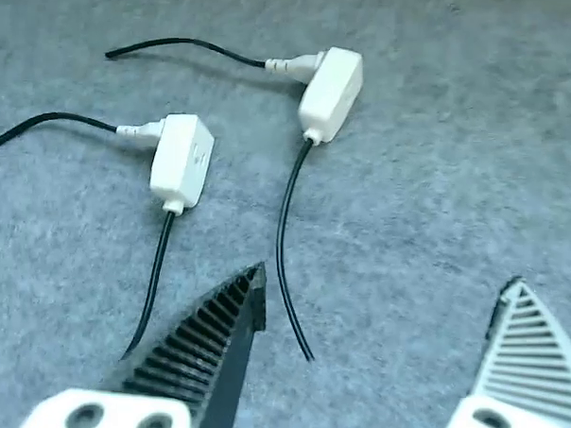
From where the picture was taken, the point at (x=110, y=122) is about 11.3 in away.
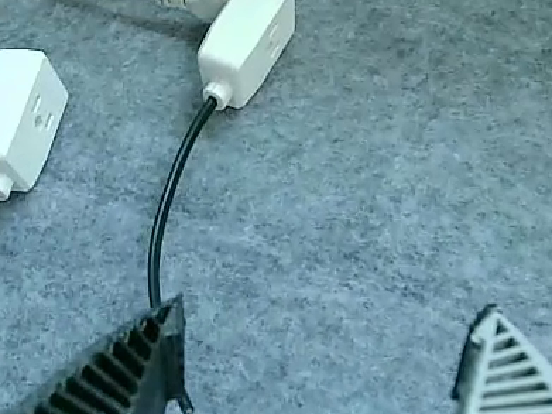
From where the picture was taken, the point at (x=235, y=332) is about 8.3 in away.
